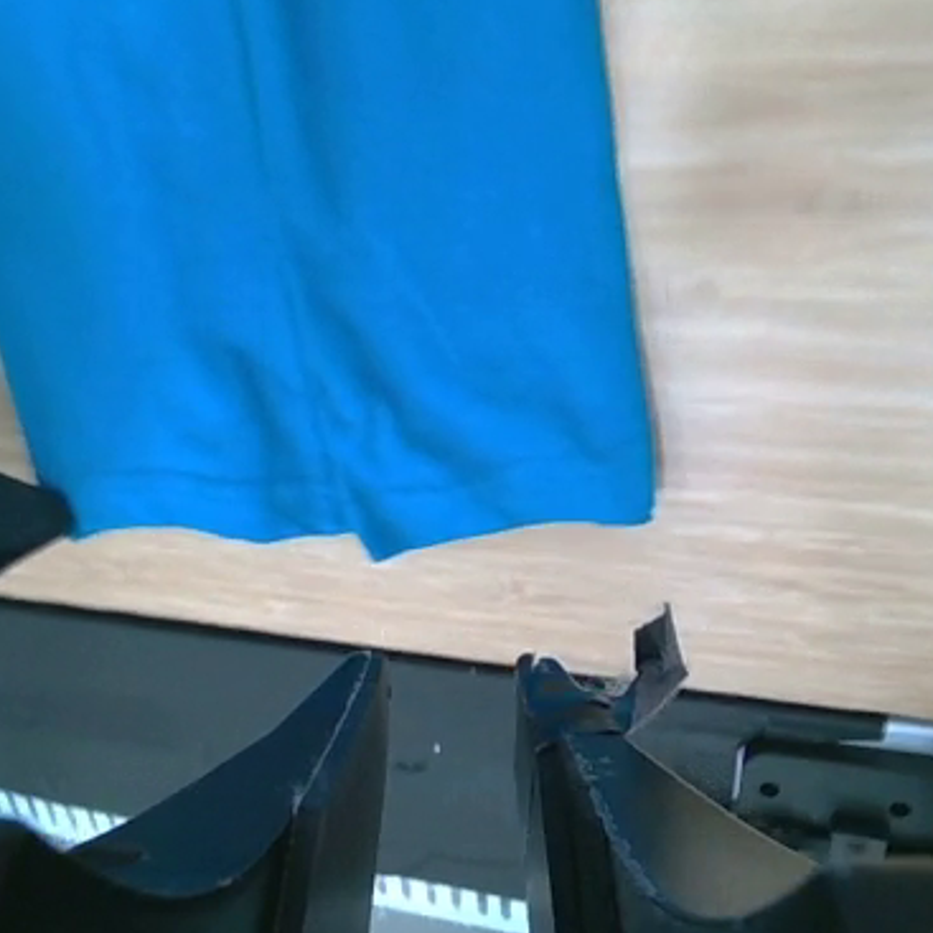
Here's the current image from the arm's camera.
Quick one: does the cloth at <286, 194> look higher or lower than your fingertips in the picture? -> higher
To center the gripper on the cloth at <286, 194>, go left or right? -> left
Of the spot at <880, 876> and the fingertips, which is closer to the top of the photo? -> the fingertips
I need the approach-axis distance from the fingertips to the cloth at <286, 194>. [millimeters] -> 182 mm
